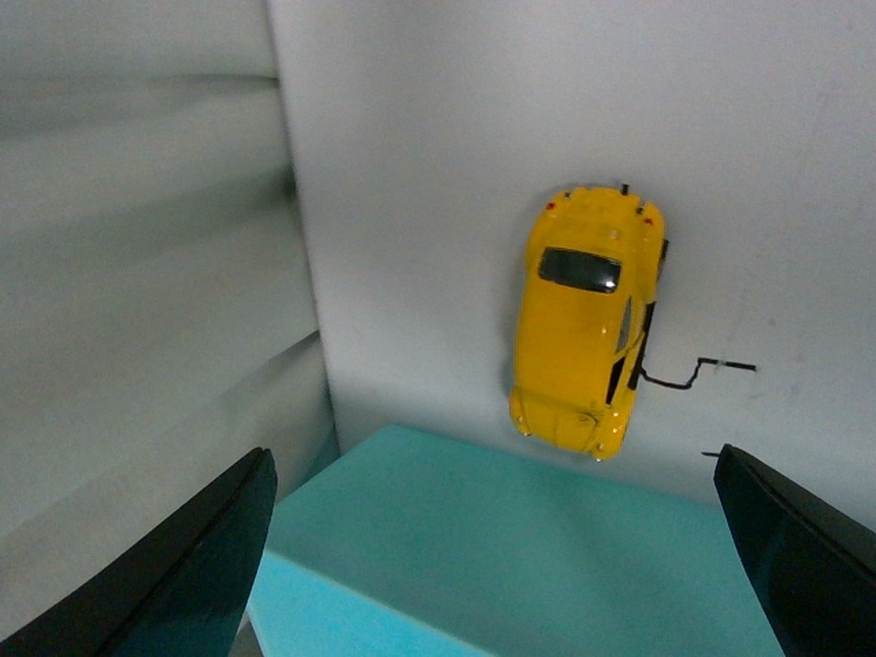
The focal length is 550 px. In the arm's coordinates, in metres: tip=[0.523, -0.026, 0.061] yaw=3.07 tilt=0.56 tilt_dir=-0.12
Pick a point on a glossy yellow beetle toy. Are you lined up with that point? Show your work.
Glossy yellow beetle toy: pixel (597, 245)
Where the gripper would land: (625, 284)
Error right in the picture ≈ -0.013 m
Error up in the picture ≈ 0.009 m
Picture right, in the arm's axes = (cos(yaw), sin(yaw)) = (cos(3.07), sin(3.07)) = (-0.997, 0.072)
Picture up, in the arm's axes = (-sin(yaw), cos(yaw)) = (-0.072, -0.997)
Move = error right × picture right + error up × picture up = -0.013 × (-0.997, 0.072) + 0.009 × (-0.072, -0.997) = (0.012, -0.010) m
Target = tip + move = (0.523, -0.026) + (0.012, -0.010) = (0.535, -0.036) m
Length of the move = √(0.012² + (-0.010)²) = 0.016 m
Lined up (within 0.02 m)? 0.016 < 0.02, so yes
